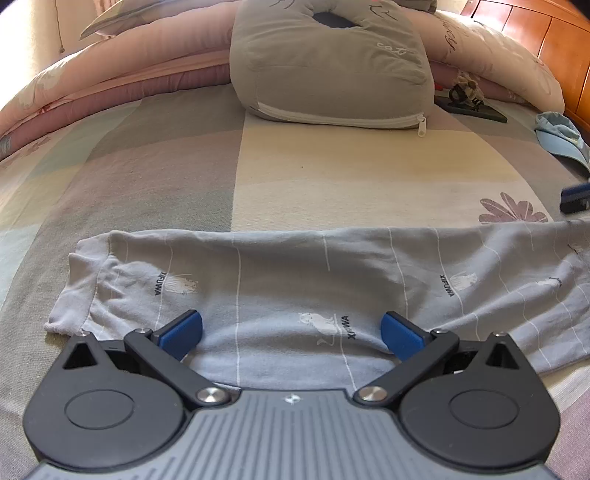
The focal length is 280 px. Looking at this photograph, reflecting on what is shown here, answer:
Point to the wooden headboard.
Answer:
[538, 33]

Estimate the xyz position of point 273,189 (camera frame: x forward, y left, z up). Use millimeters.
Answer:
(226, 16, 50)

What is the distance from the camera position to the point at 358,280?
6.47 inches

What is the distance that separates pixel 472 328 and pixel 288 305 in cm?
11.6

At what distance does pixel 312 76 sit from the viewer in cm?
28.7

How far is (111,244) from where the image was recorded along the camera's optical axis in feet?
0.611

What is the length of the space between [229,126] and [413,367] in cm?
33.4

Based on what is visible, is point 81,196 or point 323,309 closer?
point 323,309

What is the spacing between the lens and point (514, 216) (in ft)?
0.690

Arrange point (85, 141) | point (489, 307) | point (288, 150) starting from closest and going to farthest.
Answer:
point (489, 307)
point (288, 150)
point (85, 141)

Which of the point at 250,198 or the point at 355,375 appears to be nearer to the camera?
the point at 355,375

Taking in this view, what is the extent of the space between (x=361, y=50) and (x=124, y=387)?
0.405m

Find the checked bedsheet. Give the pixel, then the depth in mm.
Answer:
(177, 158), 271 mm

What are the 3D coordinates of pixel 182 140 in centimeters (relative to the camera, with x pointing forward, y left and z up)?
(30.2, 13.6, 13.6)

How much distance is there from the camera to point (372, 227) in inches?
7.65

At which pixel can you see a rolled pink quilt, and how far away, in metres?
[110,74], 0.410 metres

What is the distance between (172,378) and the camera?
67 mm

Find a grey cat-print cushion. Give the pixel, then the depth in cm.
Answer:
(328,62), 28.5 cm

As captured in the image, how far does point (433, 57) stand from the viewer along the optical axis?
0.437 m

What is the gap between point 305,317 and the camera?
0.149 m

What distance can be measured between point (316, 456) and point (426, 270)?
0.510 ft
